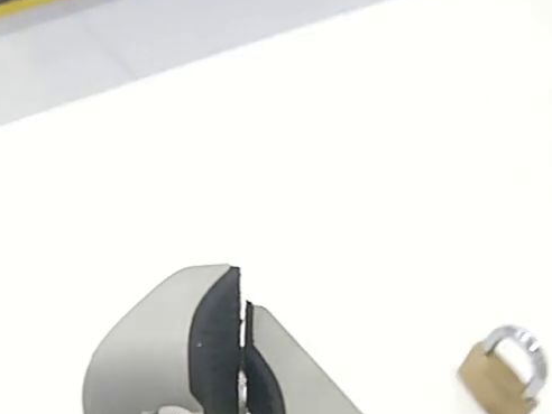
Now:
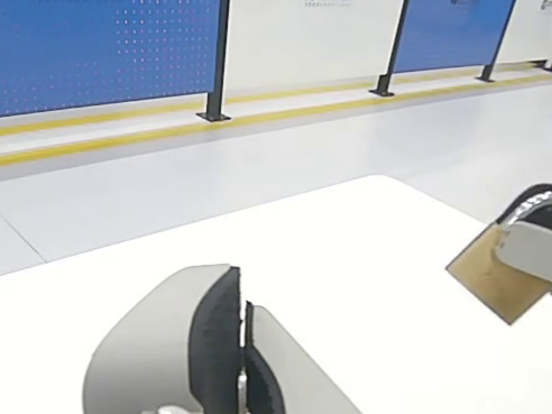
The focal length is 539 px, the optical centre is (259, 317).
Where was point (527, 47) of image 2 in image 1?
out of view
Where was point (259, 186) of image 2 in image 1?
out of view
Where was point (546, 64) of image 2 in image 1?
out of view
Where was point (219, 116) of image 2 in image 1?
out of view
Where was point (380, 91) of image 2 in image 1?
out of view
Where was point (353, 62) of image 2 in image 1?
out of view
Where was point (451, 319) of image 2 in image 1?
out of view
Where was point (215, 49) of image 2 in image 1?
out of view
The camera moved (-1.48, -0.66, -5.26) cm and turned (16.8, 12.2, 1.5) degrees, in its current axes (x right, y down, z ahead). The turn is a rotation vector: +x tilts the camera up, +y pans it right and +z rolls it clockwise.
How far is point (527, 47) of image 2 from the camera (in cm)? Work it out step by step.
Same point in image 1: out of view, so can't triangulate
Depth ≈ 446.9 cm
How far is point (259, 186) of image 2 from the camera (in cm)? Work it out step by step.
Same point in image 1: out of view, so can't triangulate
Depth ≈ 216.6 cm
